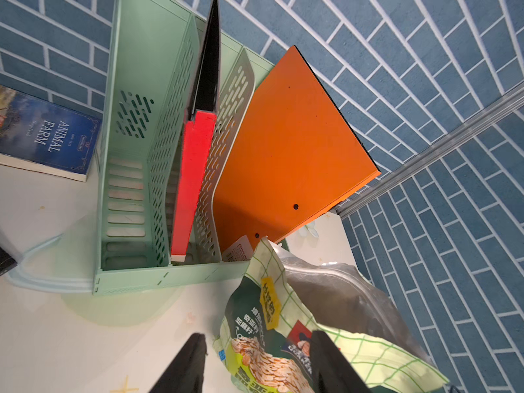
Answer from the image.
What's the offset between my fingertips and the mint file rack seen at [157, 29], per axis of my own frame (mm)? Left by 141mm, then up by 161mm, then forward by 319mm
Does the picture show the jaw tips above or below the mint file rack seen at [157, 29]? Below
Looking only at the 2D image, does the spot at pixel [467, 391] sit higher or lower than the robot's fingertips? Lower
